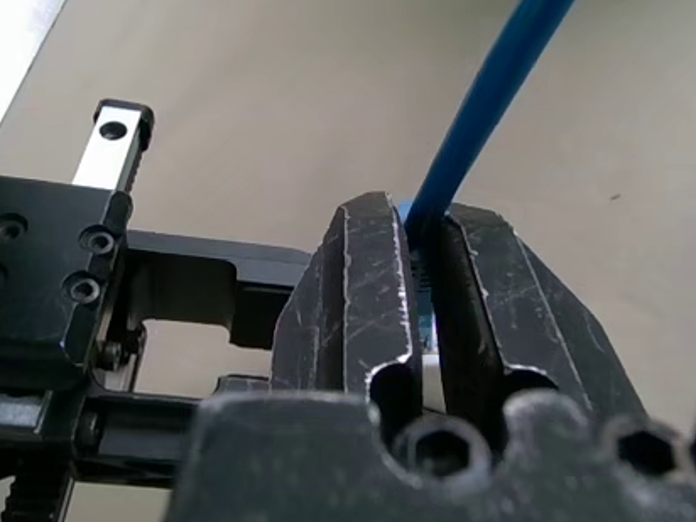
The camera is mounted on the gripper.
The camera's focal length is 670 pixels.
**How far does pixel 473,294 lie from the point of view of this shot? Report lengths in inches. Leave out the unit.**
2.9

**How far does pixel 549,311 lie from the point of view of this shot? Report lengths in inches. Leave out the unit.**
2.8

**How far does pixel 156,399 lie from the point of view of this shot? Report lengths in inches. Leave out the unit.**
4.0

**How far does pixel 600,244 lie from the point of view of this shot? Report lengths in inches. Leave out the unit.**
5.5

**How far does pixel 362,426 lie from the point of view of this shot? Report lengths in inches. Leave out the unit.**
2.1

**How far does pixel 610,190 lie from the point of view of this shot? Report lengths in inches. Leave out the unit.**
5.6

